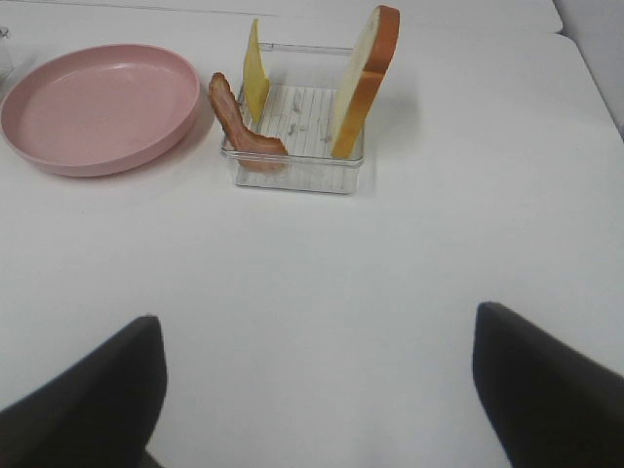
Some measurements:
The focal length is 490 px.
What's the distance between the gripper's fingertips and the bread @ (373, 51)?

13.7 inches

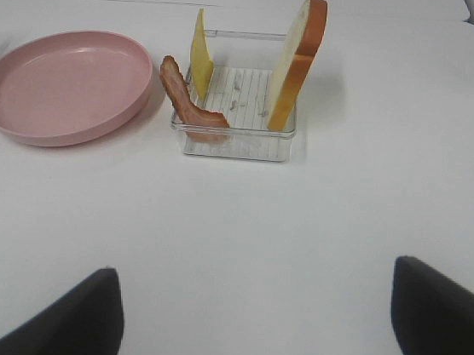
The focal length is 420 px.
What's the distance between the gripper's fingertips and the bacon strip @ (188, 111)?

14.3 inches

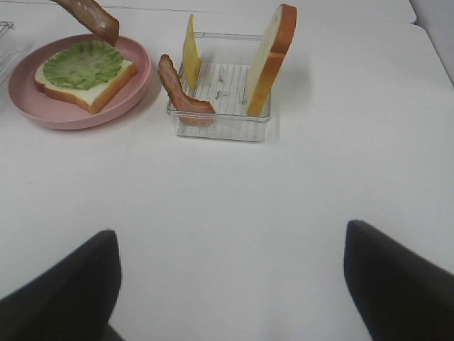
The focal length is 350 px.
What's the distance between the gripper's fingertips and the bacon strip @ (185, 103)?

14.2 inches

